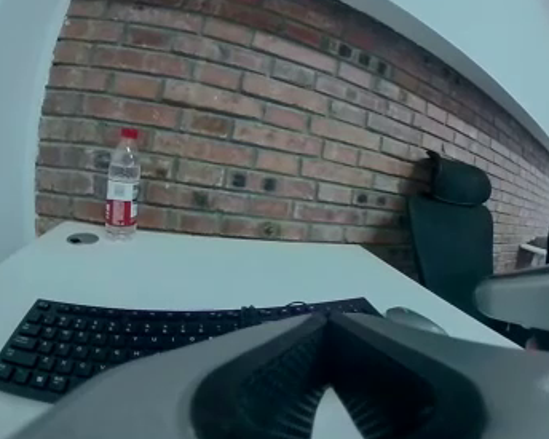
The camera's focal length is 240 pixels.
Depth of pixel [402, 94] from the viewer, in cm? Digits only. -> 63.7
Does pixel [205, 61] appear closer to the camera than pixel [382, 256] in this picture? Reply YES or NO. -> YES
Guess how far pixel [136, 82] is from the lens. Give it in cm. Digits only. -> 48.1
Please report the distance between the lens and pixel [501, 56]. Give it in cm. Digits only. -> 53.0
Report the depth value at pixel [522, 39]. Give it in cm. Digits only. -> 54.0
